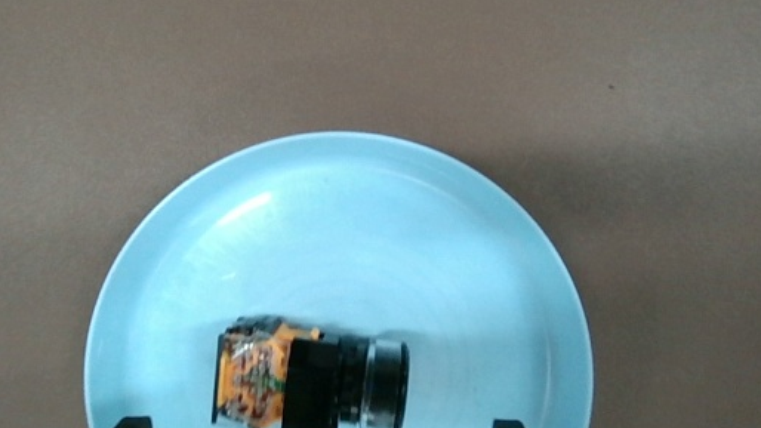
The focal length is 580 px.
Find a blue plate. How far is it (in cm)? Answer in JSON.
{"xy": [364, 234], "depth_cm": 21.7}
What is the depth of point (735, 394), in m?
0.23
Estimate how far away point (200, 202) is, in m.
0.21
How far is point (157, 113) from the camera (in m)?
0.22
